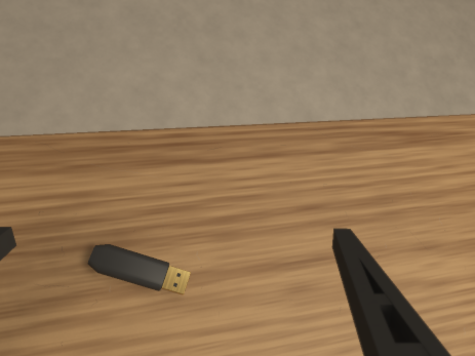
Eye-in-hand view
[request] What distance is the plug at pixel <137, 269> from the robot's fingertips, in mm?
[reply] 106 millimetres
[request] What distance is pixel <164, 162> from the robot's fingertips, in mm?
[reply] 134 millimetres
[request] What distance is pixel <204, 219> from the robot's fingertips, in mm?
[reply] 122 millimetres
